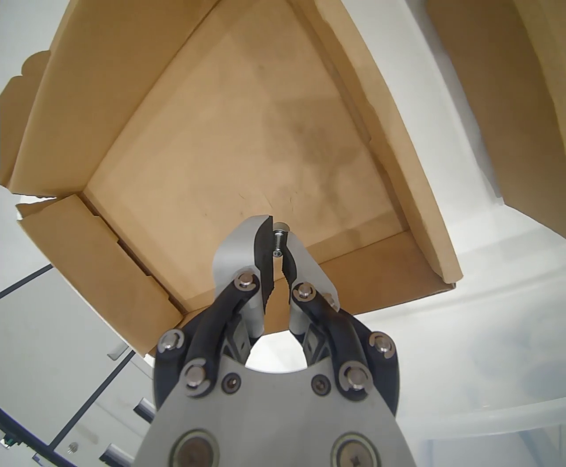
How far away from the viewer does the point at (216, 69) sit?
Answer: 14.8 centimeters
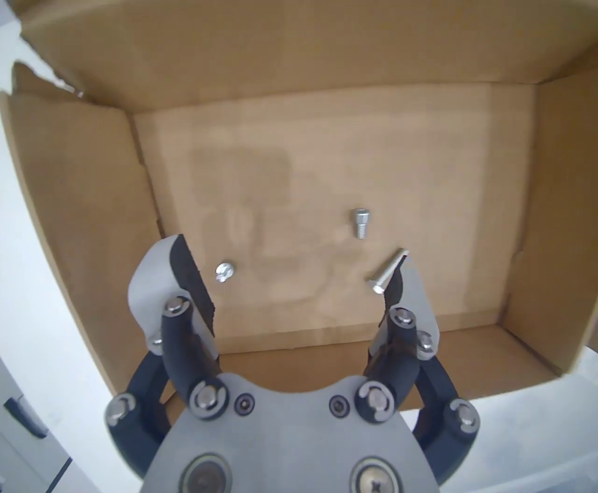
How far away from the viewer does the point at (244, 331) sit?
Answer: 19.8 centimeters
